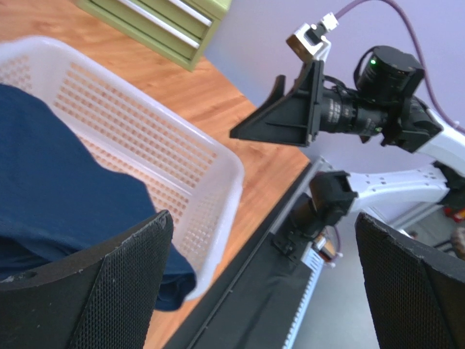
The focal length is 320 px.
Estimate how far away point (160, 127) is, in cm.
49.1
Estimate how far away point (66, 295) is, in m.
0.070
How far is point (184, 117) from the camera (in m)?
0.672
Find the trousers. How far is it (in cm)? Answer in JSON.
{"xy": [23, 160], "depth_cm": 27.7}
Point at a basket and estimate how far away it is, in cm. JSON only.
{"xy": [168, 146], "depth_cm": 50.7}
